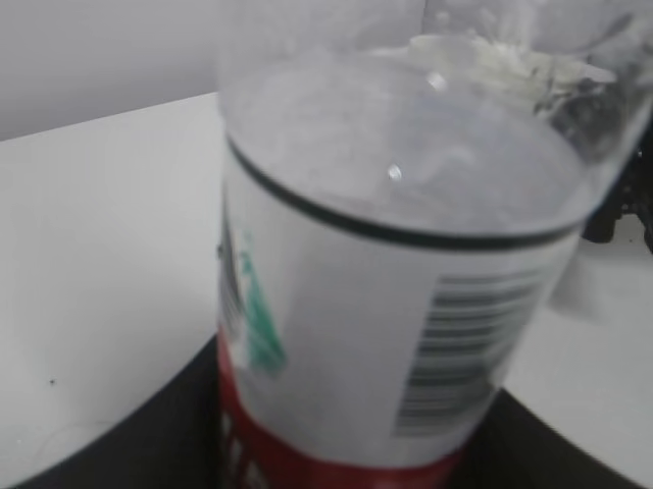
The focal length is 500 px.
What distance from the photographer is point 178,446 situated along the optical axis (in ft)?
0.253

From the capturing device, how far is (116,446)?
7.4cm

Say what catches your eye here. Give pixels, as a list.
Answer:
- bottle (388, 307)

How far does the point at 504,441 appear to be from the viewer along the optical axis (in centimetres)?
7.8

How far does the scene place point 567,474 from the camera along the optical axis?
0.069m

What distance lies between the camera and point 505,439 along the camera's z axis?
7.8cm

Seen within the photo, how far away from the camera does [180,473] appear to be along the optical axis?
3.00 inches

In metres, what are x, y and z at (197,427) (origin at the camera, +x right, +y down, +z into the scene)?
(-0.022, 0.033, 0.084)

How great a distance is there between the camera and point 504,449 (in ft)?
0.249

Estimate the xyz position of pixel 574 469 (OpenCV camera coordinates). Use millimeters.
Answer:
(34, 33, 71)

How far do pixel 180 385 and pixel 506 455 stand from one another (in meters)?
0.056

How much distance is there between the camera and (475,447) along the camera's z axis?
8.5 cm
